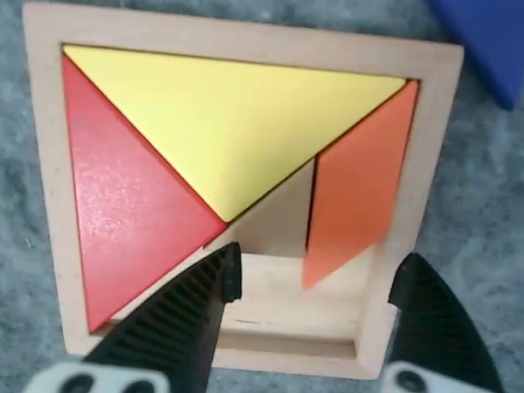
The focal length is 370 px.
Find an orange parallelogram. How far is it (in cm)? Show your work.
Position in the image: (356, 181)
Edges: (314, 175), (396, 192)
Span in the image = √((396 - 314)² + (192 - 175)²) = 84 px
True span ≈ 2.8 cm
Distance from the camera = focal length · true span / span in the image = 370 · 2.8 / 84 = 12.3 cm
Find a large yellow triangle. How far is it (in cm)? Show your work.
Position in the image: (229, 124)
Edges: (218, 215), (234, 61)
Span in the image = √((234 - 218)² + (215 - 61)²) = 155 px
True span ≈ 5.0 cm
Distance from the camera = focal length · true span / span in the image = 370 · 5.0 / 155 = 11.9 cm
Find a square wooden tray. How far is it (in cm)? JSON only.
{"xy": [246, 38], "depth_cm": 10.8}
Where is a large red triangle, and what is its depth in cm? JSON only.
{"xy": [124, 205], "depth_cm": 12.7}
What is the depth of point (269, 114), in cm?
11.5
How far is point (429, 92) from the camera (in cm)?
11.1
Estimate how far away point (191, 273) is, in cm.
10.6
